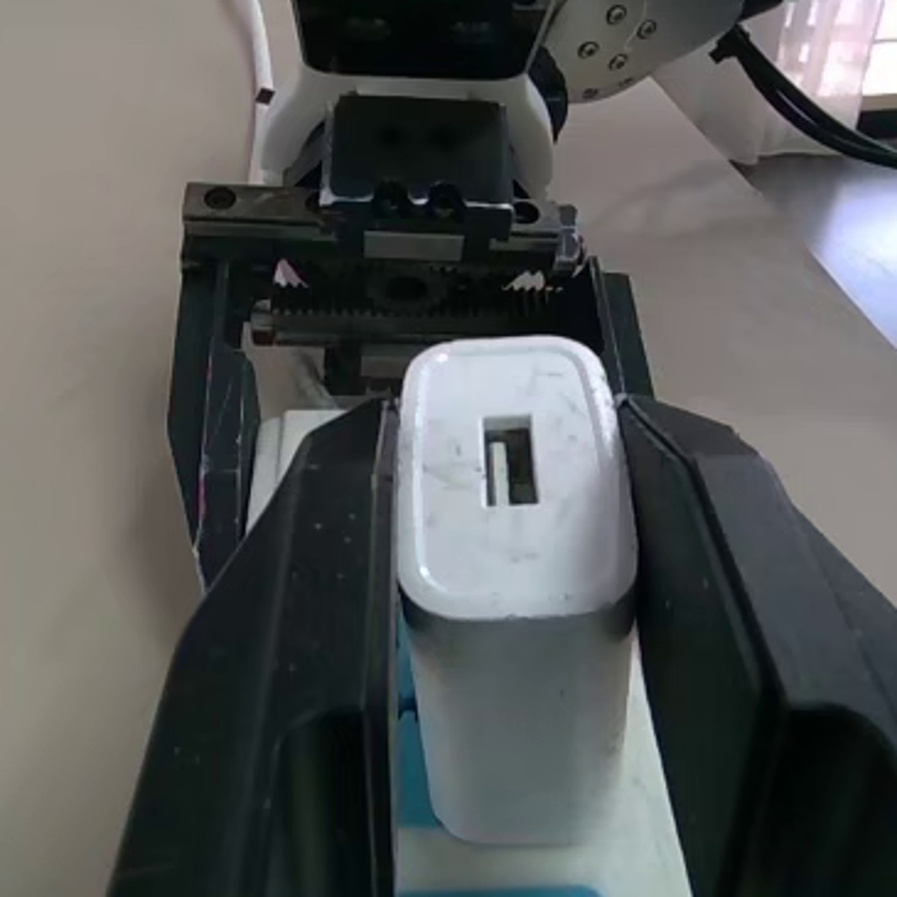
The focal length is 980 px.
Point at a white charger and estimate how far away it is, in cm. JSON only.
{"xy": [512, 477], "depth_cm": 9.6}
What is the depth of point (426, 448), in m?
0.097
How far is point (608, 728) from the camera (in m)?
0.099
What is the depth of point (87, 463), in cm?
21.8
